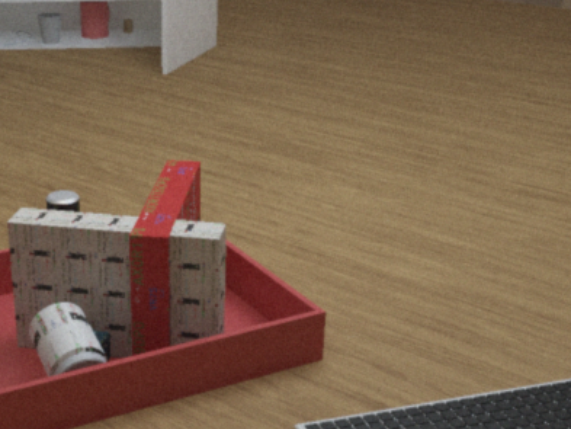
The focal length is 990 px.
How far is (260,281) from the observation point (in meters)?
1.473

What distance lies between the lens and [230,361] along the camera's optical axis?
1.291 meters

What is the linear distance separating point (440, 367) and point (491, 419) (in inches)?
6.11

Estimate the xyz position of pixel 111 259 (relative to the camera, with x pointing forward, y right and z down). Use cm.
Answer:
(129.4, -23.0, 5.9)

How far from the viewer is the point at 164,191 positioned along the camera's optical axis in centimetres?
141.3

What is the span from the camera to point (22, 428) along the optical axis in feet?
3.783

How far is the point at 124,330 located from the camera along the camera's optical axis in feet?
4.369

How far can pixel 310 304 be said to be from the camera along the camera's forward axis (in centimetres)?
137.0

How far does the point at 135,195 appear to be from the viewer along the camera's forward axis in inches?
76.35

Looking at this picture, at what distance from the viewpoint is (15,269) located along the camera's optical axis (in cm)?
131.7

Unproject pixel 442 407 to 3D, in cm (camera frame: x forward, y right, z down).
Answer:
(125.2, 19.4, 24.0)

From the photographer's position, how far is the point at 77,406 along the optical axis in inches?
46.67

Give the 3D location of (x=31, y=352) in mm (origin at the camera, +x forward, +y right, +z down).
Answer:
(1351, -355, 193)
